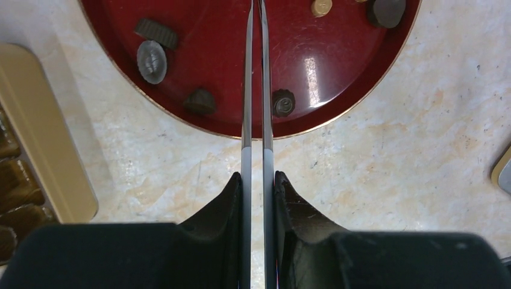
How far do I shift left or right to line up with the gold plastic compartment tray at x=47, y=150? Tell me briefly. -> 7 inches to the left or so.
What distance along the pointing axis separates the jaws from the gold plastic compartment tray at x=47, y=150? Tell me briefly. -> 2 inches more.
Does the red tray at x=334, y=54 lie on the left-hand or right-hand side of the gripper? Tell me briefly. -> Pretty sure it's right.
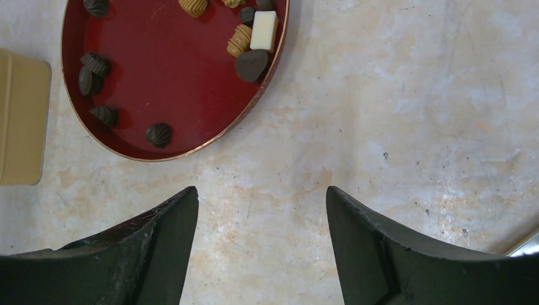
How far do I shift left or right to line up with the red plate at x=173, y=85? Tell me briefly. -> 4 inches to the left or so.
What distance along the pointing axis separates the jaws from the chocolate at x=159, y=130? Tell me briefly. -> 5 inches more.
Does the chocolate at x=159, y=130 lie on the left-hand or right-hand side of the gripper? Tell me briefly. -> Pretty sure it's left.
